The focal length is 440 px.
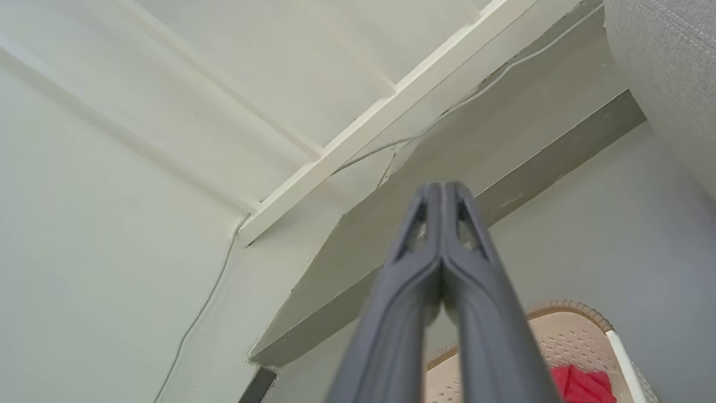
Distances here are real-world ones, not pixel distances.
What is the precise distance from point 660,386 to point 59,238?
3.033ft

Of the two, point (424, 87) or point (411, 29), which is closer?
point (424, 87)

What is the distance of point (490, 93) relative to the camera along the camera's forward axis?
2.840 feet

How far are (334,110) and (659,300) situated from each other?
791 mm

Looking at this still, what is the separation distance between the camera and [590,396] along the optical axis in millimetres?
439

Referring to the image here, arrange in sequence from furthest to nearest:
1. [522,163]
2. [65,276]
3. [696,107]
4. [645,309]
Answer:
[65,276] > [522,163] > [645,309] > [696,107]

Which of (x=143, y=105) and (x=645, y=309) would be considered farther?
(x=143, y=105)

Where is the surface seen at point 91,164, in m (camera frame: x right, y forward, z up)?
(-0.472, 0.841, 0.068)

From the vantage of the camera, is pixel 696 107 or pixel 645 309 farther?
pixel 645 309

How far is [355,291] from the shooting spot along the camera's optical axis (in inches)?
34.19

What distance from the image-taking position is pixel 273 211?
928 millimetres

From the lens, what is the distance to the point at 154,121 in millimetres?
882

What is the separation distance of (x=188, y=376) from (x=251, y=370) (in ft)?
0.416

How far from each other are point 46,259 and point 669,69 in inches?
37.13

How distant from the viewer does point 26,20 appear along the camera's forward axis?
2.568 feet

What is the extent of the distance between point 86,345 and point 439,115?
0.821m

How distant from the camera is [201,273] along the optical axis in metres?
0.944

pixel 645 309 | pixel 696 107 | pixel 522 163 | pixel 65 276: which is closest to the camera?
pixel 696 107

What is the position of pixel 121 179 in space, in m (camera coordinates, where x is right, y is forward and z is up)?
(-0.431, 0.865, 0.042)

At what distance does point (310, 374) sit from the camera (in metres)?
0.939

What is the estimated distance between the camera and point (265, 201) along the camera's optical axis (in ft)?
3.075

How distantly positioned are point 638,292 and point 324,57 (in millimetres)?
770

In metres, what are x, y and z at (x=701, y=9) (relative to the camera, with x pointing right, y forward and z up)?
(0.224, 0.241, 0.125)
